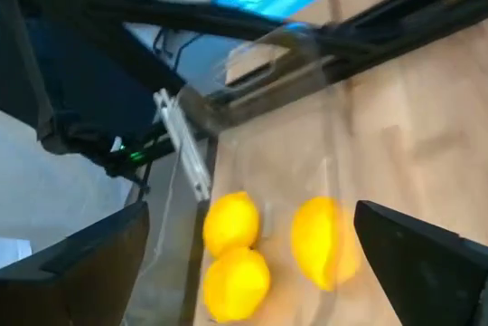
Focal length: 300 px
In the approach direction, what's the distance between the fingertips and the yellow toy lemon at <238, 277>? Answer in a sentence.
In the pointing direction, the distance still to close between the jaws and the yellow toy lemon at <238, 277> is 0.096 m.

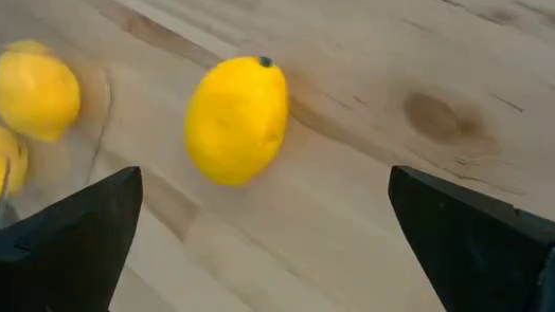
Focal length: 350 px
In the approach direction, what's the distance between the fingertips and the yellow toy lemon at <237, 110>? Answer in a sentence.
In the pointing direction, the distance still to close between the jaws and the yellow toy lemon at <237, 110> is 0.054 m.

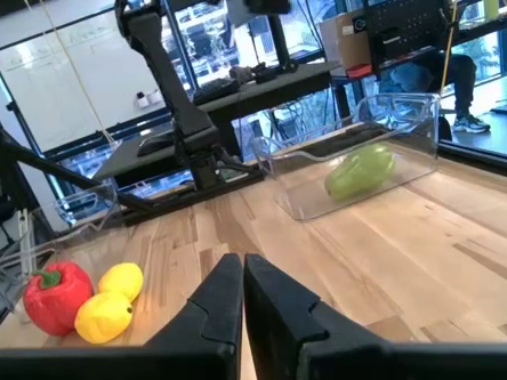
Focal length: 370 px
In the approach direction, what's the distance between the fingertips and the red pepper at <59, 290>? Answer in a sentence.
In the pointing direction, the distance still to close between the jaws and the red pepper at <59, 290> is 0.277 m.

